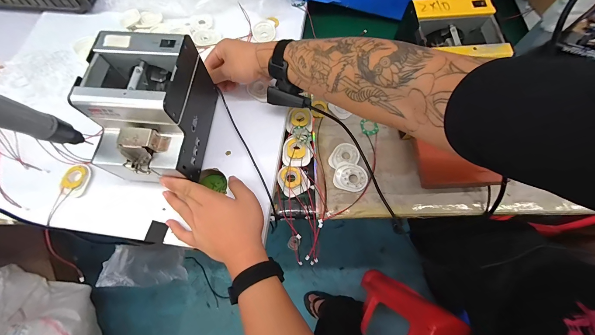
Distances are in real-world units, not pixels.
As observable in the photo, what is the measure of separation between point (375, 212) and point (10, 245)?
1.00m

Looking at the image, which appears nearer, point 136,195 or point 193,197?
point 193,197

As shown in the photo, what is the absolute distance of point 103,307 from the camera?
95.3cm

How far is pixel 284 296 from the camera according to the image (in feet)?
1.03

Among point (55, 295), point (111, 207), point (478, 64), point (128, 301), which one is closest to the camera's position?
point (478, 64)

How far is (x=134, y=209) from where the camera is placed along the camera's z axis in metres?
0.42

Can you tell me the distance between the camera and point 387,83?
0.28 m

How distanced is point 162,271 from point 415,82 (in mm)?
695

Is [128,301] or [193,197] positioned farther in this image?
[128,301]

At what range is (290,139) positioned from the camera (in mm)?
466

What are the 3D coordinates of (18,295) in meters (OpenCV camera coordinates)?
(-0.782, 0.359, 0.711)

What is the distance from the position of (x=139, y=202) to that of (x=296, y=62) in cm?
34.0

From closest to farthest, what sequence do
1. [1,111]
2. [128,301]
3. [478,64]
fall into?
[478,64] < [1,111] < [128,301]

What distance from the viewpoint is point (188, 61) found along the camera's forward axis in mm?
364

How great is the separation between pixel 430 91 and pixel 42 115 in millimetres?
432

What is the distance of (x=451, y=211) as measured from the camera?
0.42 metres

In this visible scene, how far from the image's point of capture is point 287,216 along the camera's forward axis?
0.43m

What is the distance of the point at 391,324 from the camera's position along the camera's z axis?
0.98 meters

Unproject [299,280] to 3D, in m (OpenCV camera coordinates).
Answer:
(0.006, 0.473, 1.059)

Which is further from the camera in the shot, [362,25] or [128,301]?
[128,301]

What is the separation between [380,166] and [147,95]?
37.6 centimetres

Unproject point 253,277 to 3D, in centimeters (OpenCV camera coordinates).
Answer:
(-5.7, 14.3, 33.0)

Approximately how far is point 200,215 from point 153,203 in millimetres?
110
